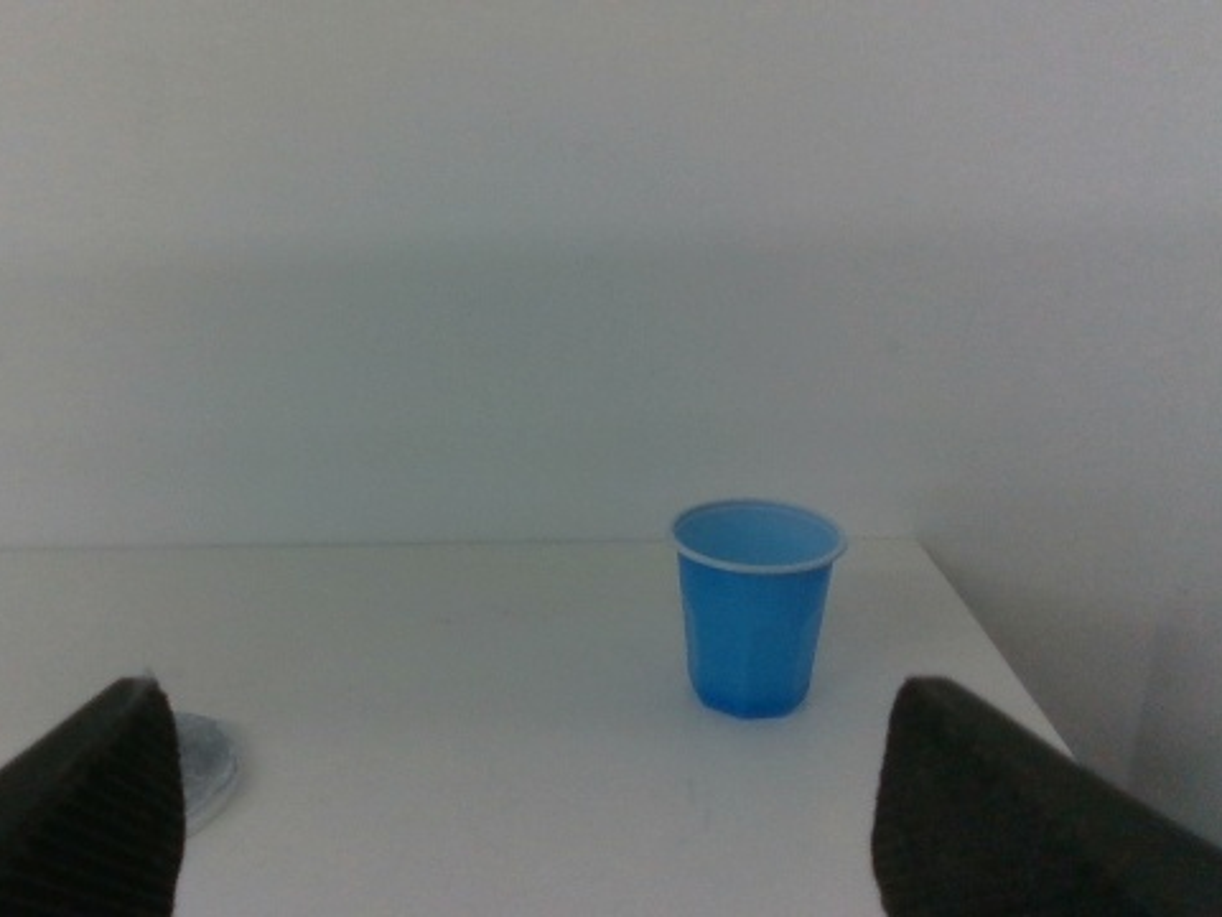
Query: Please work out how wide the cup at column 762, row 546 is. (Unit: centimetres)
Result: 5.5 cm
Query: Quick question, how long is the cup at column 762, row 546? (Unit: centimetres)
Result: 9.1 cm
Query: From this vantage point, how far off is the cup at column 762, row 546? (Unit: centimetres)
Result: 49.8 cm
